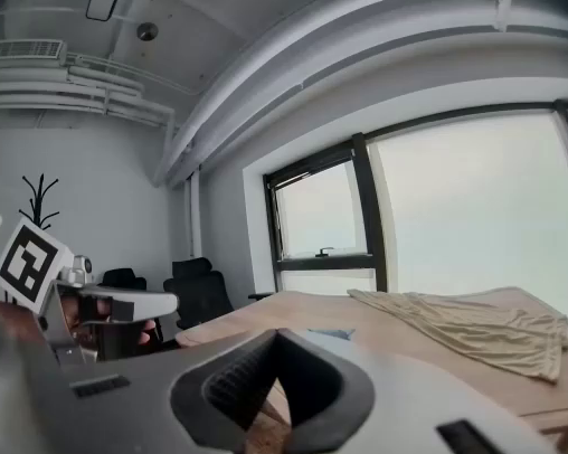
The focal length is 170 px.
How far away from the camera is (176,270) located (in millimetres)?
1168

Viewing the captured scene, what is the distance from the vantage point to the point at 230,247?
154.8cm

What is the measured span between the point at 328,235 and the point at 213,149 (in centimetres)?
124.9

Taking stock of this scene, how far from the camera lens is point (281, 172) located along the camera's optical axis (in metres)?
1.597

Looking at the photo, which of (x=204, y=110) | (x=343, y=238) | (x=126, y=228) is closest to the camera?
(x=204, y=110)

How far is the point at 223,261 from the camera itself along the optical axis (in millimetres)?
1629

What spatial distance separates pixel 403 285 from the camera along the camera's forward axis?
1002mm

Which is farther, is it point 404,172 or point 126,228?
point 126,228

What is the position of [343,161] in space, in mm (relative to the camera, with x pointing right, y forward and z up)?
(460, 1245, 507)

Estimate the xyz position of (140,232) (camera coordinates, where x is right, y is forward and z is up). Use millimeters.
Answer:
(-1620, 1547, -23)

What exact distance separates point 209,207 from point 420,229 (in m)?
1.965

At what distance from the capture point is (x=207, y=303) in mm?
1188

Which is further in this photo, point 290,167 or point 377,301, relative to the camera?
point 290,167

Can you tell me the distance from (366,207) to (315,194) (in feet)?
1.537

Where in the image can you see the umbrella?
(343, 333)

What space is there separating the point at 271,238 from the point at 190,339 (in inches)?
45.21

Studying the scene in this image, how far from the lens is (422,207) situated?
95.8cm

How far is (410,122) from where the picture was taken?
93.7 centimetres
